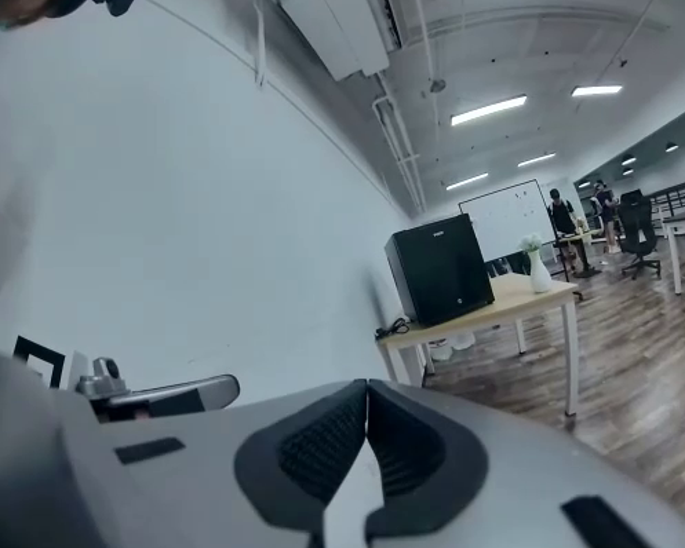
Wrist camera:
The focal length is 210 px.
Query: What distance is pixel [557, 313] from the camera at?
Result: approx. 1.79m
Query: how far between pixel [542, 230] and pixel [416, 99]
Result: approx. 2.88m
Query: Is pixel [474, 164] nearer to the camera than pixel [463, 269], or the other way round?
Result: pixel [463, 269]
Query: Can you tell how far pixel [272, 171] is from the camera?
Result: approx. 0.74m
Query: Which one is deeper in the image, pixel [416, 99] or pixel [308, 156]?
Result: pixel [416, 99]
